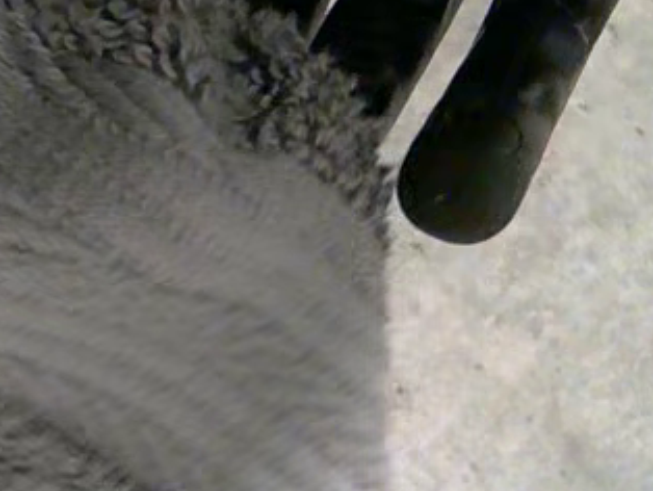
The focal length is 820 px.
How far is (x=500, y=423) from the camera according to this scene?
2.146 feet

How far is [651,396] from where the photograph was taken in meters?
0.611

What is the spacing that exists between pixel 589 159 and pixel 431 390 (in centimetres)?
21.4

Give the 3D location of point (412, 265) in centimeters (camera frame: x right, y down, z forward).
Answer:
(6.8, 1.6, 68.1)

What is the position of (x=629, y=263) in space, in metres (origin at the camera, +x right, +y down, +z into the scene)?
(0.212, 0.012, 0.616)

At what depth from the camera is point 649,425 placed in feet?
2.006

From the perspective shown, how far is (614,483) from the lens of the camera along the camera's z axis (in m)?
0.621

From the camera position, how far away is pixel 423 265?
2.225 feet

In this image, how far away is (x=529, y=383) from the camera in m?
0.645

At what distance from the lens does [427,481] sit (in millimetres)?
677

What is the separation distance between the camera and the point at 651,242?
0.610 metres

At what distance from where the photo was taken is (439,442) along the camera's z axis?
26.50 inches

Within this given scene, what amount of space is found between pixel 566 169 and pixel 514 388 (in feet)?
0.553

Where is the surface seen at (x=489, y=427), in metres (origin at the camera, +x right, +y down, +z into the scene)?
(0.124, 0.141, 0.657)
